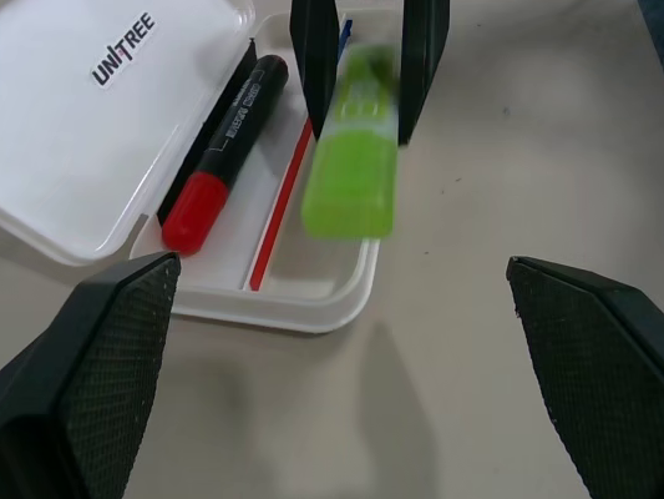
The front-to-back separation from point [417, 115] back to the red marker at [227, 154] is 3 centimetres.
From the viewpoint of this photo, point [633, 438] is 7 centimetres away.
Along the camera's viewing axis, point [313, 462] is 15 centimetres out.
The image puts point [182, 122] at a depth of 22 centimetres.
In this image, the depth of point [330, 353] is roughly 17 centimetres.
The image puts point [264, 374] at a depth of 16 centimetres.
